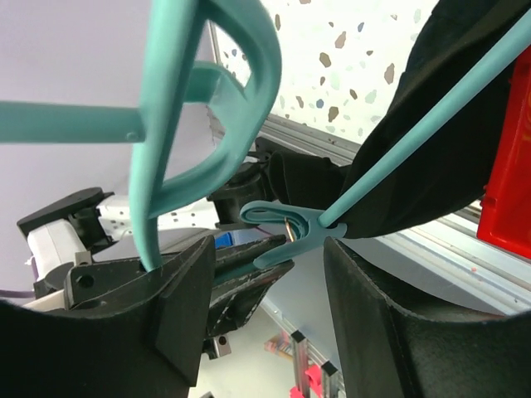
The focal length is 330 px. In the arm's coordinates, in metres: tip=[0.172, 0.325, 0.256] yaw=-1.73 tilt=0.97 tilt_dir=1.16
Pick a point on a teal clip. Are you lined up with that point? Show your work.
Teal clip: at (310, 224)
Where the gripper would land, going straight down: (316, 219)
Offset right in the image ≈ -0.002 m
Offset up in the image ≈ -0.003 m
Image right, in the arm's axes = (cos(yaw), sin(yaw)) = (cos(-1.73), sin(-1.73)) = (-0.159, -0.987)
Image up, in the arm's axes = (-sin(yaw), cos(yaw)) = (0.987, -0.159)
Move = offset right × image right + offset up × image up = -0.002 × (-0.159, -0.987) + (-0.003) × (0.987, -0.159) = (-0.003, 0.002) m
Goal = tip + move = (0.172, 0.325) + (-0.003, 0.002) = (0.169, 0.327) m
Distance to move = √((-0.003)² + 0.002²) = 0.004 m
Lined up (within 0.02 m)? 0.004 < 0.02, so yes
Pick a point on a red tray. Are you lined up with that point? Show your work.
Red tray: at (506, 213)
Where the gripper would land, going straight down: (316, 219)
Offset right in the image ≈ 0.039 m
Offset up in the image ≈ -0.042 m
Image right, in the arm's axes = (cos(yaw), sin(yaw)) = (cos(-1.73), sin(-1.73)) = (-0.159, -0.987)
Image up, in the arm's axes = (-sin(yaw), cos(yaw)) = (0.987, -0.159)
Move = offset right × image right + offset up × image up = 0.039 × (-0.159, -0.987) + (-0.042) × (0.987, -0.159) = (-0.048, -0.032) m
Goal = tip + move = (0.172, 0.325) + (-0.048, -0.032) = (0.124, 0.293) m
Distance to move = √((-0.048)² + (-0.032)²) = 0.058 m
Lined up (within 0.02 m)? 0.058 ≥ 0.02, so no
